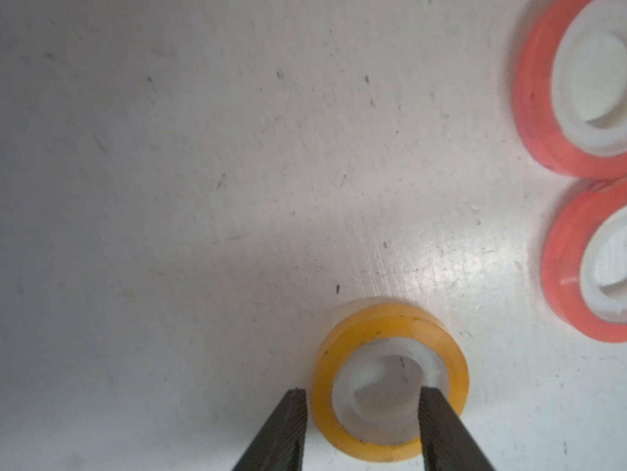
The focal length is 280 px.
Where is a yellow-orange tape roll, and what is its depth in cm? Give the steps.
Pixel: (388, 332)
Endpoints: (327, 439), (442, 326)
Size in the image = sqrt((442 - 327)^2 + (439 - 326)^2) = 161 px
Physical size: about 5.4 cm
Distance from the camera = focal length * physical size / size in the image = 280 * 5.4 / 161 = 9.4 cm
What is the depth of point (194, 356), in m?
0.097
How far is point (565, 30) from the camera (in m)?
0.080
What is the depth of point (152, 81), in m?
0.078
